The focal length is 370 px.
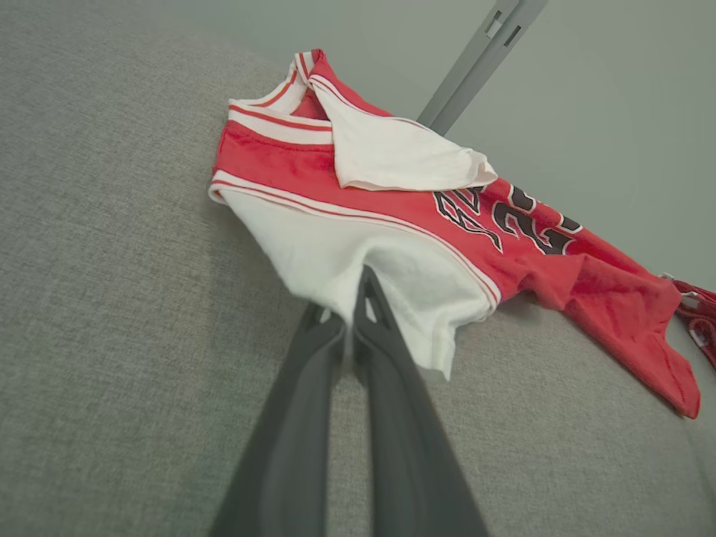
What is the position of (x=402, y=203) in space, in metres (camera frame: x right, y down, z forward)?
(0.027, -0.040, 0.226)

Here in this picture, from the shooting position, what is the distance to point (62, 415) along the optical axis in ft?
0.334

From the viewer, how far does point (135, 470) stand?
10.5 centimetres

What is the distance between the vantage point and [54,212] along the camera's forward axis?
13.1 centimetres

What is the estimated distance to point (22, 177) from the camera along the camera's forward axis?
132mm

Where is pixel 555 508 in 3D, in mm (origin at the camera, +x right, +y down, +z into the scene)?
(92, 112, 174)

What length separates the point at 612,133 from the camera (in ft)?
2.129

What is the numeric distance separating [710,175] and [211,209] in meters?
0.936

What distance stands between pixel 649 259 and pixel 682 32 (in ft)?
1.694

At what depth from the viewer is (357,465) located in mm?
139

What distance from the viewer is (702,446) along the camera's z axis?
275 mm

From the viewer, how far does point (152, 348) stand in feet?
0.406

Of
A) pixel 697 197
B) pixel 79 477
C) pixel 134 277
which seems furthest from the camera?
pixel 697 197

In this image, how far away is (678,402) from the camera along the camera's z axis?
0.277 m

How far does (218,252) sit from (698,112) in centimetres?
83.0

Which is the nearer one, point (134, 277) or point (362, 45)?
point (134, 277)

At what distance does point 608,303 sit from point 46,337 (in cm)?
34.8

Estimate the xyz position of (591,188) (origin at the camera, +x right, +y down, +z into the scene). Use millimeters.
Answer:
(457, -157, 727)

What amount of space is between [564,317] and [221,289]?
24.6cm

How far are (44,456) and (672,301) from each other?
0.432 meters

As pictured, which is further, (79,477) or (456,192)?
(456,192)

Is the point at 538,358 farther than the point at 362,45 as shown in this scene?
No

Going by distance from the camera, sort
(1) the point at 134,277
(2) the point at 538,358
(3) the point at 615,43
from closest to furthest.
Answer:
(1) the point at 134,277
(2) the point at 538,358
(3) the point at 615,43
